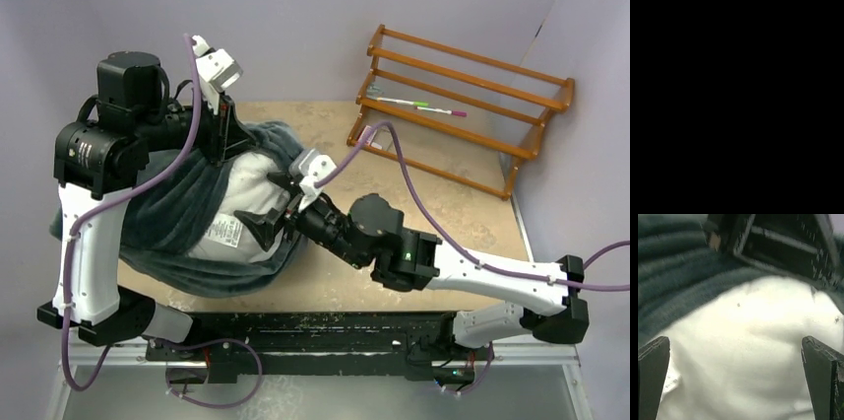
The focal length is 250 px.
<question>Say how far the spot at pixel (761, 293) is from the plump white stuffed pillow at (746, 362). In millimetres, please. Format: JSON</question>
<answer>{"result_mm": 50}</answer>
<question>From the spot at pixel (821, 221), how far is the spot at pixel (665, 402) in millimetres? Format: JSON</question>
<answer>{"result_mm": 164}</answer>
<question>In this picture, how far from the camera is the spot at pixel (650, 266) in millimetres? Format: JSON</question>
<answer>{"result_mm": 191}</answer>
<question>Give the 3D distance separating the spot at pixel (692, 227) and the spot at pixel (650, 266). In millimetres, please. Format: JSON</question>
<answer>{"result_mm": 45}</answer>
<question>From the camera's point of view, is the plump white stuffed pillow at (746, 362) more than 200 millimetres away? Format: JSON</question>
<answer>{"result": false}</answer>
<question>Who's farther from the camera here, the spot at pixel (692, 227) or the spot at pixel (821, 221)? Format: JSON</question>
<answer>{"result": "spot at pixel (692, 227)"}</answer>
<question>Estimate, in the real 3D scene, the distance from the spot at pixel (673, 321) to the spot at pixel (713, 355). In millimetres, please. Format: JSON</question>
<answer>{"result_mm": 43}</answer>
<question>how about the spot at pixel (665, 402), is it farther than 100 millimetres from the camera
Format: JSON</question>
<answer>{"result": true}</answer>
